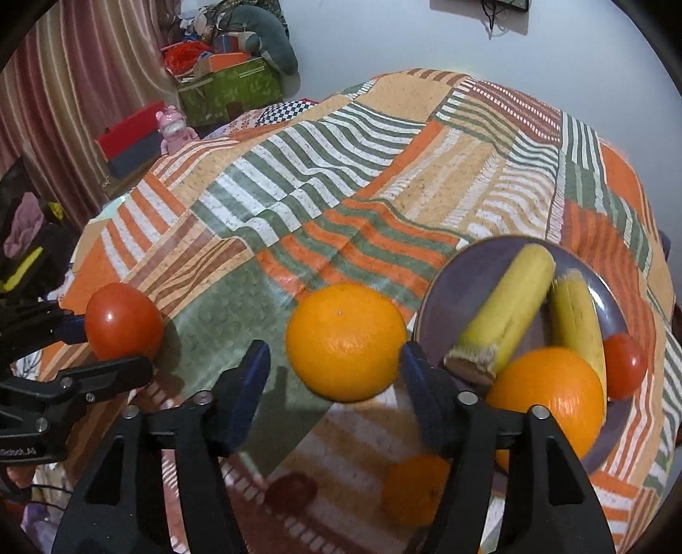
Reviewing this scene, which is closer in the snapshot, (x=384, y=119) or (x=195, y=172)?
(x=195, y=172)

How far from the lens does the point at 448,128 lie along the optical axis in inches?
11.14

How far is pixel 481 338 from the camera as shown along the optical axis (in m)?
0.119

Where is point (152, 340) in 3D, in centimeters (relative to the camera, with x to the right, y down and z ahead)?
(-9.1, 2.9, 10.9)

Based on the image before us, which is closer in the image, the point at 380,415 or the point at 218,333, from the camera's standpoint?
the point at 380,415

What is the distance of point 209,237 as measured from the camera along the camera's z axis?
0.731 feet

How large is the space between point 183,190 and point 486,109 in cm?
42.4

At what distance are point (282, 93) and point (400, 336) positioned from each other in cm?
169.9

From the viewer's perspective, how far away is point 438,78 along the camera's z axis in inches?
12.62

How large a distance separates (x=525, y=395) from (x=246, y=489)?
0.142m

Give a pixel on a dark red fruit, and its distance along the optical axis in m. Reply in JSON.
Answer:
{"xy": [292, 489], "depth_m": 0.099}

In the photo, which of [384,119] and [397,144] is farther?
[384,119]

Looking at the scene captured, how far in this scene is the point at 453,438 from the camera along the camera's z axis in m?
0.059

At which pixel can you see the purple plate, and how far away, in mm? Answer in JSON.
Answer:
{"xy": [448, 277], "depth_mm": 165}

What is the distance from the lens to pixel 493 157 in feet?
0.853

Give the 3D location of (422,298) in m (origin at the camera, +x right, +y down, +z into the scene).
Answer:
(0.058, 0.011, 0.166)

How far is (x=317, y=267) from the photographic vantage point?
192mm

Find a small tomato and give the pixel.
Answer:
(624,370)

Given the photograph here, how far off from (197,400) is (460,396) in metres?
0.085

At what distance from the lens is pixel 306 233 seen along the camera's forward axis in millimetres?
210

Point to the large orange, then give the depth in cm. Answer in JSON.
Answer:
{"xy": [345, 341], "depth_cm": 12.0}
